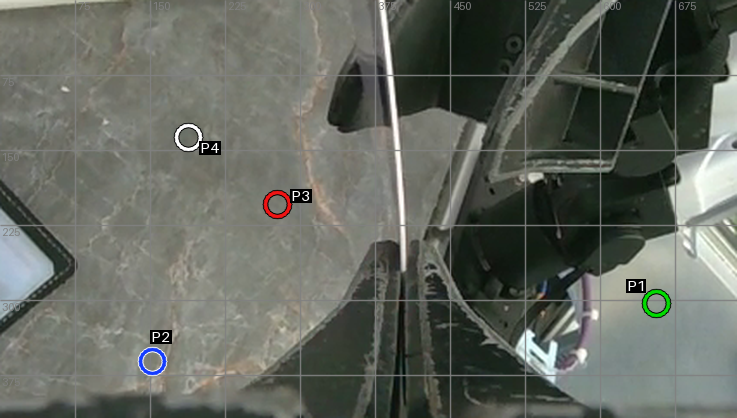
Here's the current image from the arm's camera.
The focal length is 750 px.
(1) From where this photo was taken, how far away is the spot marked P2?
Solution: The spot marked P2 sits about 337 millimetres away.
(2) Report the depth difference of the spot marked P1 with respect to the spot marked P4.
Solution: 272 millimetres behind.
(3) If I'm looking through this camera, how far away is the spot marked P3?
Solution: About 424 millimetres from the camera.
